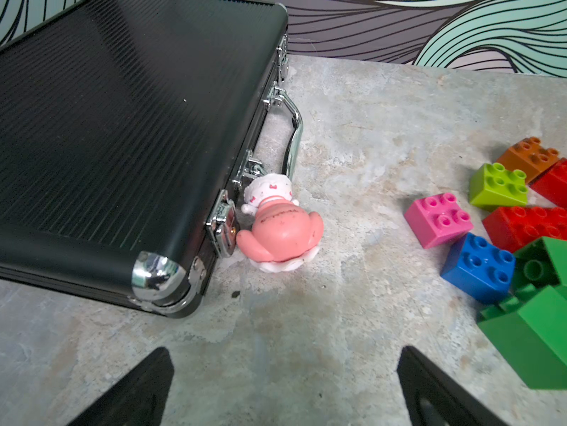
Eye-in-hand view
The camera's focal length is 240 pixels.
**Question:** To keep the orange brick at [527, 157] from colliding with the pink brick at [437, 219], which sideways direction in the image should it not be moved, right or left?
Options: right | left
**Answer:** left

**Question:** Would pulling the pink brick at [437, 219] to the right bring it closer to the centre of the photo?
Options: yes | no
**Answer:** no

